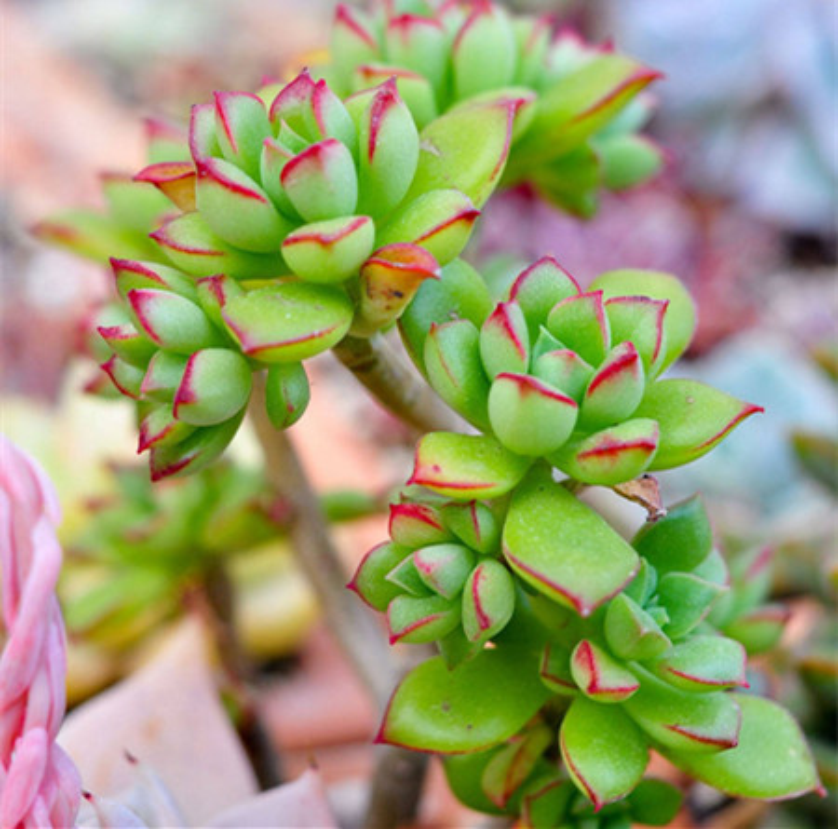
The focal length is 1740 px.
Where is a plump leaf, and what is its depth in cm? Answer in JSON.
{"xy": [464, 703], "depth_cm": 23.1}
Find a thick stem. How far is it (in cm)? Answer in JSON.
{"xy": [323, 559], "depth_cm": 30.2}
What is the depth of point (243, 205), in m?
0.211
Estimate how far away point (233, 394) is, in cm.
21.1
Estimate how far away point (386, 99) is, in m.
0.214
